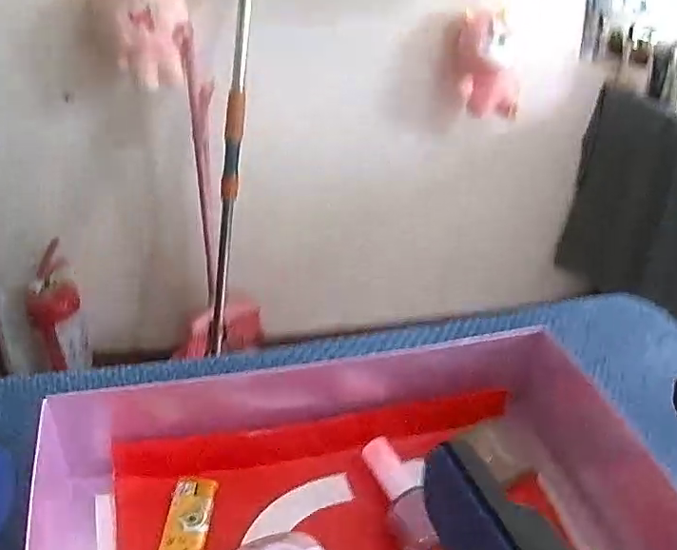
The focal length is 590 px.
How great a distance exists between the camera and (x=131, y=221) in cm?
119.3

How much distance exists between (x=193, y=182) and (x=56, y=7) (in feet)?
1.510

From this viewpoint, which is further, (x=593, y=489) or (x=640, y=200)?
(x=640, y=200)

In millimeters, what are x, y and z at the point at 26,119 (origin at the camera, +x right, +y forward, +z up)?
(-604, 1010, 316)

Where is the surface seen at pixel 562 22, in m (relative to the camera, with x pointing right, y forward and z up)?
(0.572, 1.268, 0.601)

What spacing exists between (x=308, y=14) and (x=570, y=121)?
29.53 inches

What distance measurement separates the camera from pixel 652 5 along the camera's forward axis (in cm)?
132.7

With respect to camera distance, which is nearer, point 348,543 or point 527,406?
point 348,543

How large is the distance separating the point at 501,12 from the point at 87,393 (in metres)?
1.217

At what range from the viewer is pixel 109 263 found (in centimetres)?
122.9

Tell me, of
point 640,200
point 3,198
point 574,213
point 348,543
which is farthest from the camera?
point 574,213

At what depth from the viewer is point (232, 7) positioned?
1.029 m

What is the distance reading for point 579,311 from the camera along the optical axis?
0.512 meters

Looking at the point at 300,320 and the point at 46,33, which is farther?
the point at 300,320

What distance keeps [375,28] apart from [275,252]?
54.7cm

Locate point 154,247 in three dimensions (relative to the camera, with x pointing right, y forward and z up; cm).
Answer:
(-40.2, 124.3, 6.1)

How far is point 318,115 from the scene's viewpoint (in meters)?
1.192

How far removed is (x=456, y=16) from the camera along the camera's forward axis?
117.7 cm

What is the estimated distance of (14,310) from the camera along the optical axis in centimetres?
114.6

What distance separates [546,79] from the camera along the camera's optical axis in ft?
4.359

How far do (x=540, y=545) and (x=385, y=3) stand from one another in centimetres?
119.0

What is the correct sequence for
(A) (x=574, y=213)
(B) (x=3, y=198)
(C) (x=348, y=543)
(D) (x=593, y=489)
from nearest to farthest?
(C) (x=348, y=543) → (D) (x=593, y=489) → (B) (x=3, y=198) → (A) (x=574, y=213)

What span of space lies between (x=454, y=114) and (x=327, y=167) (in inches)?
12.76
